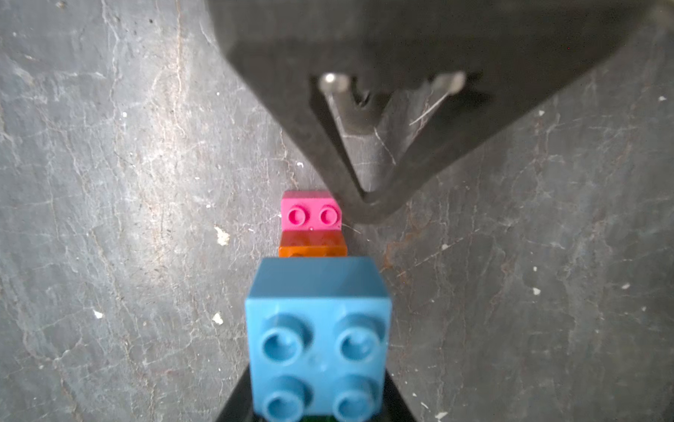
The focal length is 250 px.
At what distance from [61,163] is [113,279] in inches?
2.63

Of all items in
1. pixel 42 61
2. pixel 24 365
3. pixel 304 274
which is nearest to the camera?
pixel 304 274

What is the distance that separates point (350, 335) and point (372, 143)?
0.111 metres

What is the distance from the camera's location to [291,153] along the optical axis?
14.4 cm

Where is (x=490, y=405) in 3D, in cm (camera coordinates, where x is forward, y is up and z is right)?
(20.3, -14.1, 11.8)

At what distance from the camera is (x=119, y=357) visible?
153 millimetres

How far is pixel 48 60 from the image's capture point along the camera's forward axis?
0.118 m

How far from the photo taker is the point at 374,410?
64 mm

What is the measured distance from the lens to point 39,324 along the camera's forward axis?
141mm

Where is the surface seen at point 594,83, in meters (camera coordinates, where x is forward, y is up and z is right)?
(0.163, 0.071, 0.154)

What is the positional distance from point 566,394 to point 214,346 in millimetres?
272

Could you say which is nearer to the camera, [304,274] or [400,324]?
[304,274]

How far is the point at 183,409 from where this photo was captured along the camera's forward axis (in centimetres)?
16.7

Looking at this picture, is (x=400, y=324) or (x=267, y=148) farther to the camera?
(x=400, y=324)

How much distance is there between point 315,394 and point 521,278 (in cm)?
18.0

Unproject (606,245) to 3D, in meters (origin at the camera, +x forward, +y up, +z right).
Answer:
(0.188, -0.022, 0.186)

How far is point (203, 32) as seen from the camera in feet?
0.413

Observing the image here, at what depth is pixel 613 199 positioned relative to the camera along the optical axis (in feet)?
0.594

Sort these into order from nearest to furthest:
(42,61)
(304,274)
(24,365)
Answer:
(304,274)
(42,61)
(24,365)

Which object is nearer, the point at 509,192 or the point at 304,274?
the point at 304,274

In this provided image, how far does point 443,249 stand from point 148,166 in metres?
0.185

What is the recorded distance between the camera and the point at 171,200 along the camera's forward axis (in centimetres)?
13.9

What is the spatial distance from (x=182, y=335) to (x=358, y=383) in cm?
14.6
